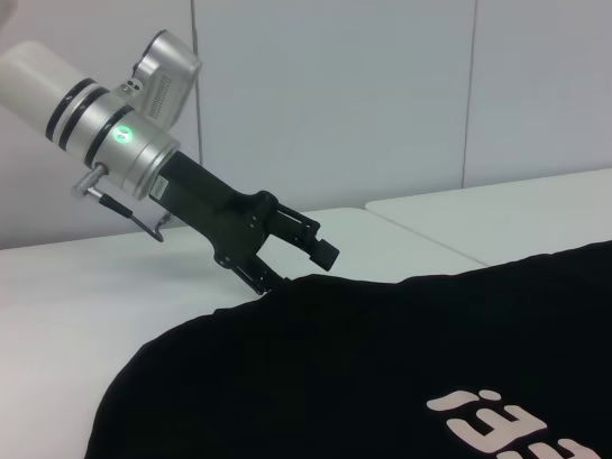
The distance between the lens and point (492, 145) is 100.3 centimetres.
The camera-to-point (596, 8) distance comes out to 100.1 centimetres.
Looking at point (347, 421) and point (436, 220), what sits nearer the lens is point (347, 421).
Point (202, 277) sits 66.3 centimetres from the camera.
